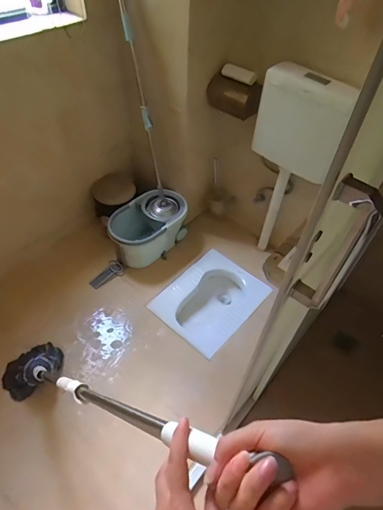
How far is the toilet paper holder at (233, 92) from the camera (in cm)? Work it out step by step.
Opposite edges: (208, 84), (258, 106)
Physical size ≈ 23.6 cm
Apparent size = √((258 - 208)² + (106 - 84)²) = 55 px
Focal length ≈ 340 px
Depth = focal length · physical size / apparent size = 340 · 23.6 / 55 = 145.9 cm
